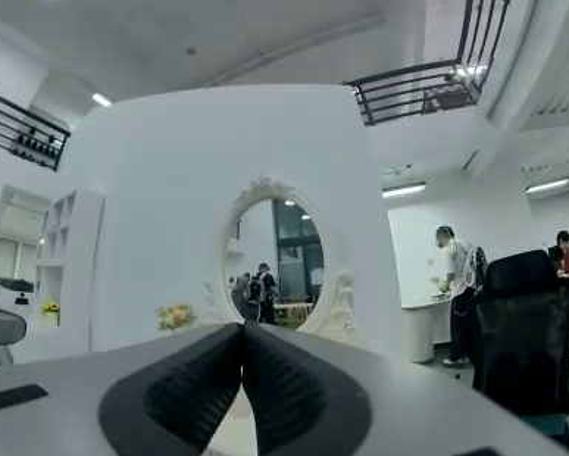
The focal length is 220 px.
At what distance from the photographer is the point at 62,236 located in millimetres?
1273

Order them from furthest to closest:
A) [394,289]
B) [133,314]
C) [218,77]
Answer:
1. [218,77]
2. [133,314]
3. [394,289]

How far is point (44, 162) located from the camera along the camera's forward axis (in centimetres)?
223.9

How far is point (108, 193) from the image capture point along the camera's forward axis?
153.5 centimetres

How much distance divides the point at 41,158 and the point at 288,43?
5303mm

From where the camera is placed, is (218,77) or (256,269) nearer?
(256,269)

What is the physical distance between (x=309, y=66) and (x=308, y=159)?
196.13 inches

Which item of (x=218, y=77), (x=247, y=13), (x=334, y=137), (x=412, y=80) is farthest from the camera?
(x=218, y=77)

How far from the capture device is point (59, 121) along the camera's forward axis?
3.031m

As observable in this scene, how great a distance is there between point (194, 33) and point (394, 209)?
195.79 inches

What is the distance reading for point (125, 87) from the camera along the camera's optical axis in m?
3.569

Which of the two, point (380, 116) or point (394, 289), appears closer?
point (394, 289)

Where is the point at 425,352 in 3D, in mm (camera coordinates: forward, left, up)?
(2687, -1961, -1679)

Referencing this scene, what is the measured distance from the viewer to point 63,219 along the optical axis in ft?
4.328

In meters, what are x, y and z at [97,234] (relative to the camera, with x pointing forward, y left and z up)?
(1.455, 1.534, -0.080)

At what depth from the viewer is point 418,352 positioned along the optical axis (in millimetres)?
2718

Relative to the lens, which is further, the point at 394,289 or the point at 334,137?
the point at 334,137

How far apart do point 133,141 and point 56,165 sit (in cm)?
245.4

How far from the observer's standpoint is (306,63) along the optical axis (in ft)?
14.644

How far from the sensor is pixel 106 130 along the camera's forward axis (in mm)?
1909

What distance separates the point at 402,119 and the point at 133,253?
3.201 m

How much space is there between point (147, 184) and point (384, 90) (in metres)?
3.264

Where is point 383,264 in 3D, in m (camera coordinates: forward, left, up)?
(0.804, -0.360, -0.132)
